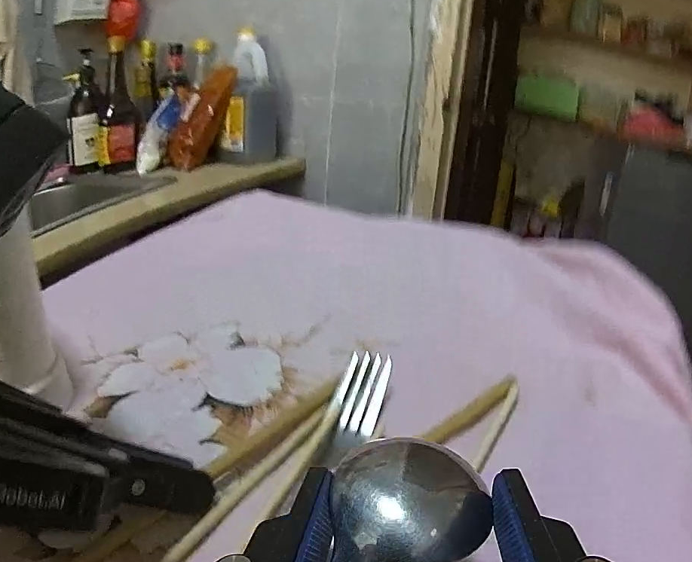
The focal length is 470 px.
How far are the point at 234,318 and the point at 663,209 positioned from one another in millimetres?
1009

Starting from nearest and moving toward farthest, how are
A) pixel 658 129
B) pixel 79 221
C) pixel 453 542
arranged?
pixel 453 542, pixel 79 221, pixel 658 129

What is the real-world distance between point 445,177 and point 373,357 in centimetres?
59.8

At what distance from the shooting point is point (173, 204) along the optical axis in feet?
1.916

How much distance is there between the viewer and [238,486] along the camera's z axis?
180 mm

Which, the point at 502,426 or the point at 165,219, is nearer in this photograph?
the point at 502,426

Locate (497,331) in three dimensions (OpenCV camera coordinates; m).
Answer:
(0.099, 0.032, 0.291)

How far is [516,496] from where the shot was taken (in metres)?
0.093

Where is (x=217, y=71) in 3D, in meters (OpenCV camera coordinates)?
(-0.241, -0.389, 0.768)

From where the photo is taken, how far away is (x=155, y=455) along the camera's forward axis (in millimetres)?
162

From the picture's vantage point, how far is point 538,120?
1.808m

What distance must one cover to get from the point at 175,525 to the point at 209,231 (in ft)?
1.094

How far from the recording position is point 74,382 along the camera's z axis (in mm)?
239

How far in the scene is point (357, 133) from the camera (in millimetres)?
796

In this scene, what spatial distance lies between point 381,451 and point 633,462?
15.1 cm

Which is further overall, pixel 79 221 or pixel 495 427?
pixel 79 221

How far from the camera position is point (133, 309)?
1.039ft

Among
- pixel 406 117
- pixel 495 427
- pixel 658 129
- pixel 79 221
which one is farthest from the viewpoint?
pixel 658 129

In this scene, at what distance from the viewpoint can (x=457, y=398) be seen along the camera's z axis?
233 millimetres

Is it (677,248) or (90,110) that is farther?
(677,248)

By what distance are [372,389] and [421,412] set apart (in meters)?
0.030

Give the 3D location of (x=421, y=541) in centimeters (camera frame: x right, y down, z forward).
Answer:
(1.6, 6.0, 9.4)

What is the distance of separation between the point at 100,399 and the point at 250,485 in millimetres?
107
